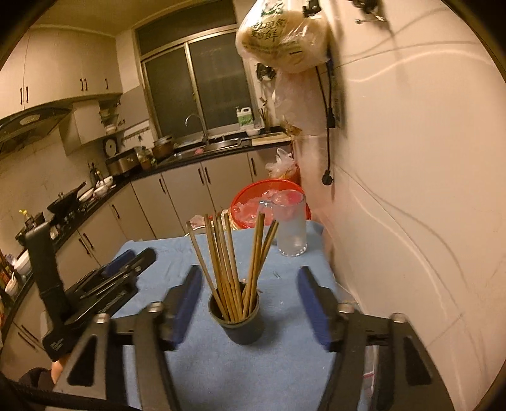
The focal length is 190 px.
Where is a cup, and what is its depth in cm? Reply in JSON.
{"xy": [287, 203], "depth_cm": 40.7}
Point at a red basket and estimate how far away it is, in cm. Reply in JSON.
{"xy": [257, 189], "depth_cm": 94.0}
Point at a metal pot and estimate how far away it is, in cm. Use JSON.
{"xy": [162, 150], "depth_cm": 169.2}
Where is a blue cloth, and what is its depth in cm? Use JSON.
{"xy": [278, 373], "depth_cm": 24.1}
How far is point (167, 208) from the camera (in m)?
1.64
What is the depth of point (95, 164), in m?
1.50
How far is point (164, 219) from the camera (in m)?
1.71
